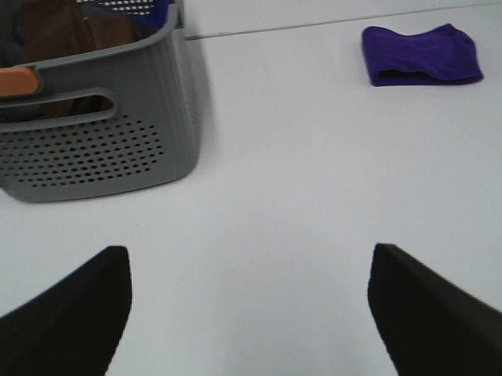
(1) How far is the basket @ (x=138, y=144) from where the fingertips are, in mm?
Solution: I estimate 326 mm.
